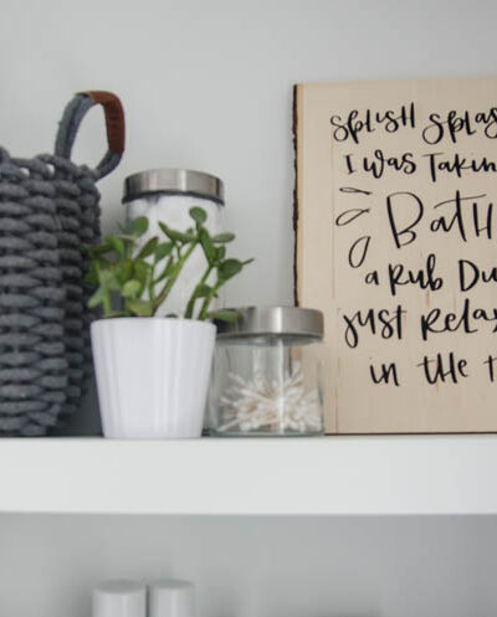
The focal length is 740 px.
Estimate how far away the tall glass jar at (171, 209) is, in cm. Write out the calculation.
Edges: (173, 168), (173, 314)
True span ≈ 13.5 cm
Apparent span = 314 - 168 = 146 px
Depth = focal length · true span / apparent span = 740 · 13.5 / 146 = 68.4 cm
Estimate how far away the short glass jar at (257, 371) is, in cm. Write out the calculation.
Edges: (264, 308), (264, 435)
True span ≈ 11.3 cm
Apparent span = 435 - 308 = 127 px
Depth = focal length · true span / apparent span = 740 · 11.3 / 127 = 65.8 cm
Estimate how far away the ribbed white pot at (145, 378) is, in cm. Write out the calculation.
Edges: (92, 351), (213, 351)
True span ≈ 9.7 cm
Apparent span = 213 - 92 = 121 px
Depth = focal length · true span / apparent span = 740 · 9.7 / 121 = 59.3 cm
